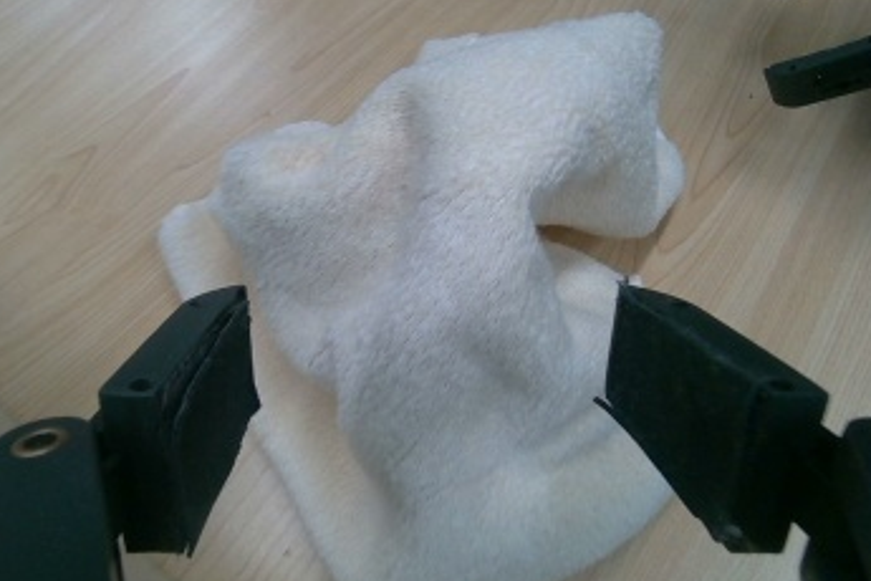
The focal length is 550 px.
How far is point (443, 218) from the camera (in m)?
0.162
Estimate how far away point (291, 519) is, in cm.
20.9
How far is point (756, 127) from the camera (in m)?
0.288
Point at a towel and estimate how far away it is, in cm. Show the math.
Pixel: (473, 483)
Endpoints: (382, 87), (619, 545)
Apparent size = √((619 - 382)² + (545 - 87)²) = 516 px
Actual size ≈ 18.5 cm
Distance from the camera = focal length × actual size / apparent size = 550 × 18.5 / 516 = 19.7 cm
